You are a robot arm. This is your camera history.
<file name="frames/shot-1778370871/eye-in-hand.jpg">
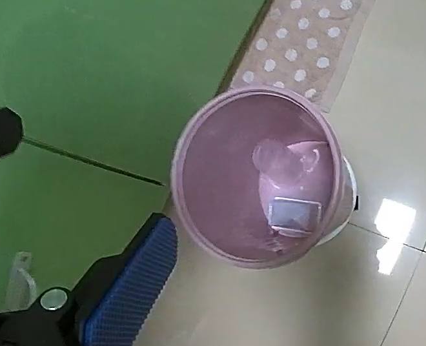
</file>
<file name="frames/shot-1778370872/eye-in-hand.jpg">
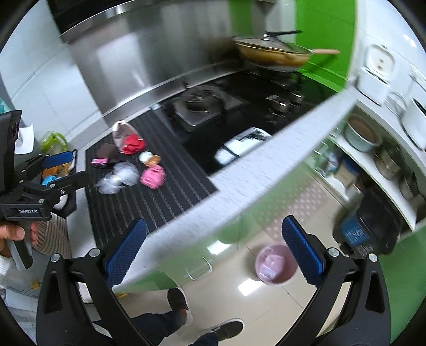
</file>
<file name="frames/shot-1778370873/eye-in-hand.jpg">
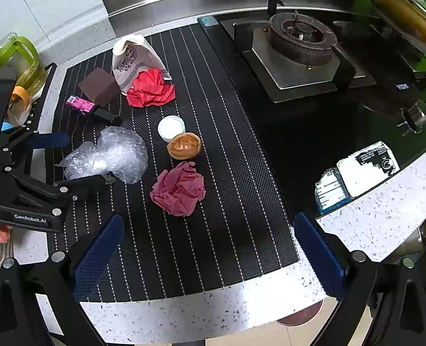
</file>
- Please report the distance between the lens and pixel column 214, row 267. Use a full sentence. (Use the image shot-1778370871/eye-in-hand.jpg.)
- Relative to the camera, pixel column 214, row 267 sits at a depth of 74.9 cm.
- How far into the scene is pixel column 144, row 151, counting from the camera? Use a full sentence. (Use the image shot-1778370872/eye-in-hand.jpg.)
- The camera is separated from pixel column 144, row 151 by 41.8 cm.
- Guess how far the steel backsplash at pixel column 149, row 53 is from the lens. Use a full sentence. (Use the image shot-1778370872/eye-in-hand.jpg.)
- The steel backsplash at pixel column 149, row 53 has a depth from the camera of 44.5 cm.
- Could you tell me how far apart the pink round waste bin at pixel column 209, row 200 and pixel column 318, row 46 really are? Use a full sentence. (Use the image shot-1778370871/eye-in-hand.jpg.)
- In the real scene, the pink round waste bin at pixel column 209, row 200 and pixel column 318, row 46 are separated by 41.1 cm, point to point.
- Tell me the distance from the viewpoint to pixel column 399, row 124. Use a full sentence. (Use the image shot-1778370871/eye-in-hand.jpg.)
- Pixel column 399, row 124 appears at a camera distance of 66.2 cm.
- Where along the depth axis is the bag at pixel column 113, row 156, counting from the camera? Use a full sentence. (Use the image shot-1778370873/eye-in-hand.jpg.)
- The camera sees the bag at pixel column 113, row 156 at a depth of 20.9 cm.
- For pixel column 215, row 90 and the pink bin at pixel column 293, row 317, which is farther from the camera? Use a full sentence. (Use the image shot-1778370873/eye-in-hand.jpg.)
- Seen from the camera, of pixel column 215, row 90 and the pink bin at pixel column 293, row 317 the further one is the pink bin at pixel column 293, row 317.
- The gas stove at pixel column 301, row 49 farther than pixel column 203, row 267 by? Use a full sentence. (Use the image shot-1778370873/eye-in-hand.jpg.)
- The depth of the gas stove at pixel column 301, row 49 exceeds that of pixel column 203, row 267 by 4.8 cm.
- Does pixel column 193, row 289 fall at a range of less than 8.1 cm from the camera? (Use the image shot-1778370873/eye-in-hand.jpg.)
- no
